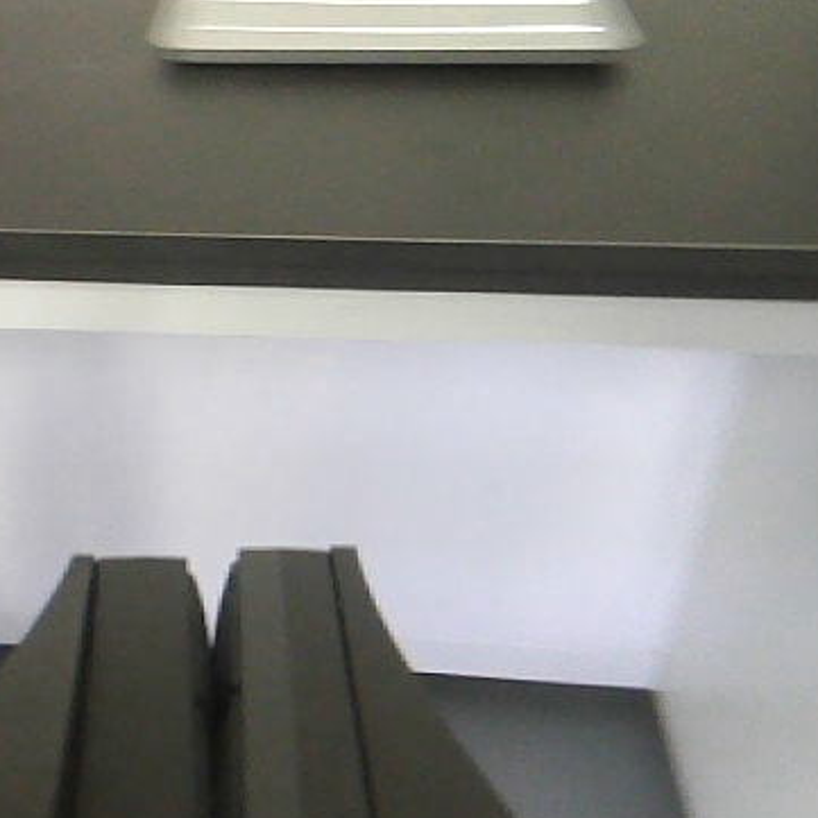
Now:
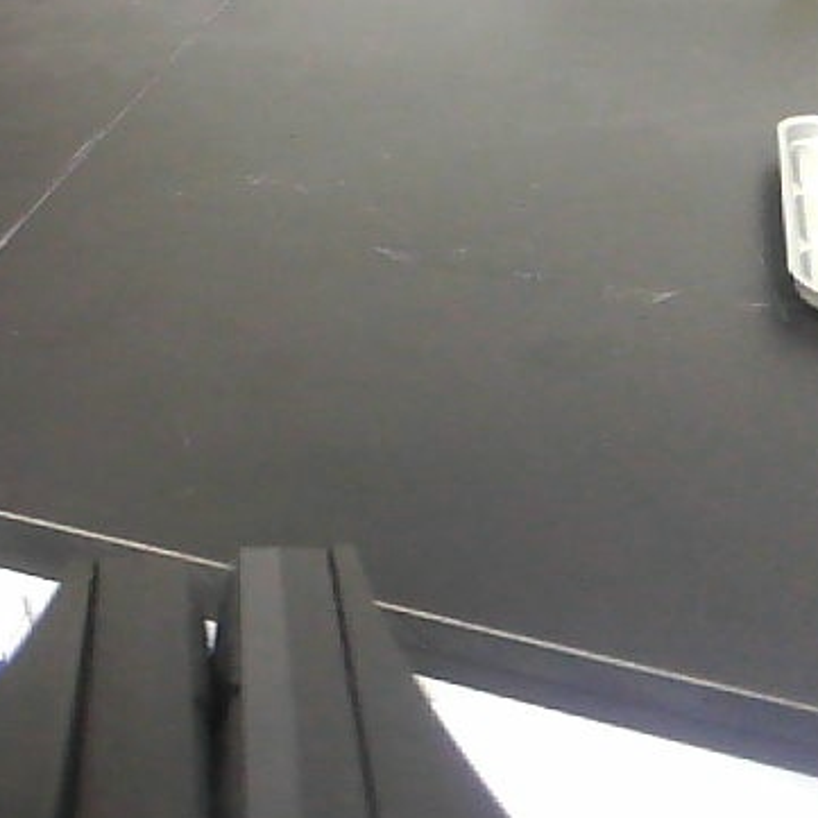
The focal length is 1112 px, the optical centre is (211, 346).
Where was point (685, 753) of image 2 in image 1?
[47, 285]
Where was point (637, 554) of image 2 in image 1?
[20, 183]
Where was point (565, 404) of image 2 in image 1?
[0, 123]
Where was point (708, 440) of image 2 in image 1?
[84, 129]
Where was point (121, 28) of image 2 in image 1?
out of view
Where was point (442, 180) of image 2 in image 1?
out of view
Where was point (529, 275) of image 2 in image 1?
out of view
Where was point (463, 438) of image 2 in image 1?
out of view
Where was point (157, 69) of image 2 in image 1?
out of view
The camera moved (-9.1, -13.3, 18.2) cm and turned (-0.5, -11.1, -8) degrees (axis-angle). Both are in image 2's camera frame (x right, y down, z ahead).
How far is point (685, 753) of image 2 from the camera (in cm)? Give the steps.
Match in image 1: (47, 285)
Lens distortion: small
Corrected for the turn = (47, 285) rotated by (0.5, 11.1, 8) degrees = (274, 269)
Parallax in y = 269 - 753 = -484 px
Pixels from centre = 269 - 346 = -77 px
Depth = (focal length * move down - pixels from centre * move ahead) / parallax = (1112 * (-13.3) - (-77) * 18.2) / (-484) = (-14789.6 - (-1401.4)) / (-484) = -13388.2 / (-484) = 27.7 cm
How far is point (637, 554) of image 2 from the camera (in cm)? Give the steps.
Match in image 1: (20, 183)
Lens distortion: small
Corrected for the turn = (20, 183) rotated by (0.5, 11.1, 8) degrees = (261, 165)
Parallax in y = 165 - 554 = -389 px
Pixels from centre = 165 - 346 = -181 px
Depth = (focal length * move down - pixels from centre * move ahead) / parallax = (1112 * (-13.3) - (-181) * 18.2) / (-389) = (-14789.6 - (-3294.2)) / (-389) = -11495.4 / (-389) = 29.6 cm
